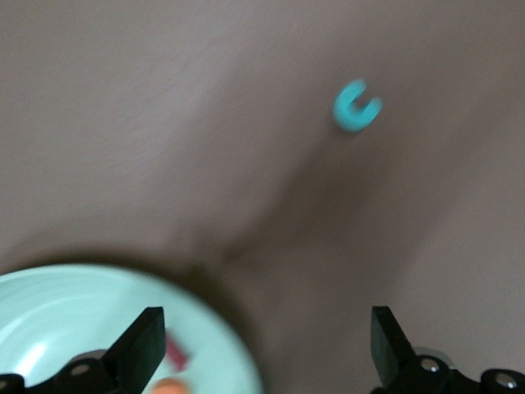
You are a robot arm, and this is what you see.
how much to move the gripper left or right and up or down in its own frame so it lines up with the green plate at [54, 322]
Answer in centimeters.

The sideways and vertical offset from the gripper's axis to the green plate at [54, 322] is 12.5 centimeters to the left and 2.1 centimeters down.

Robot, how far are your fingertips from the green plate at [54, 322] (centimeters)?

The fingertips are 13.1 centimeters from the green plate at [54, 322].

